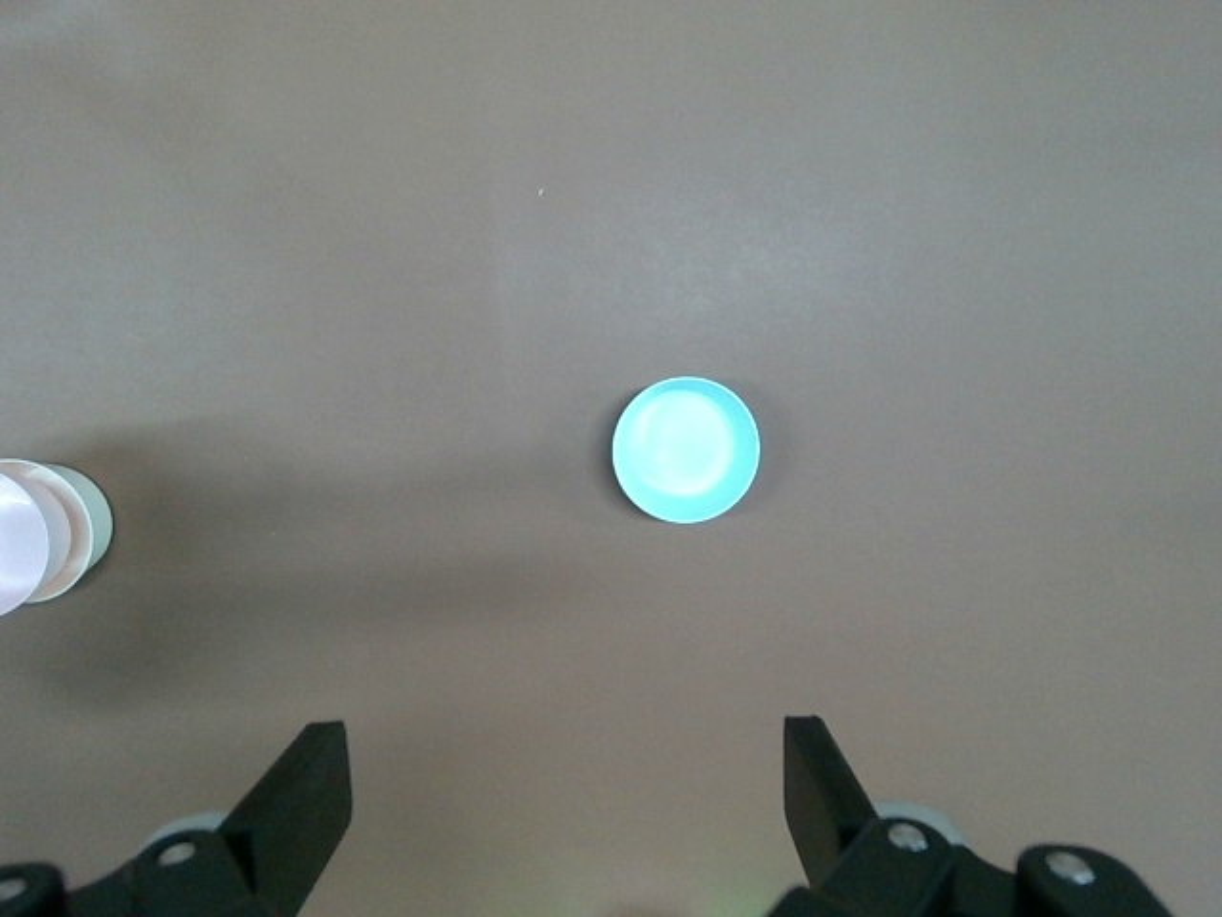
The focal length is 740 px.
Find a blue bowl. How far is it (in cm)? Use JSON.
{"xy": [684, 447], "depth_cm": 63.8}
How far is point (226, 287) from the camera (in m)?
0.618
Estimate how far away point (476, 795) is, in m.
0.690
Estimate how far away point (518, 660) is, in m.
0.671
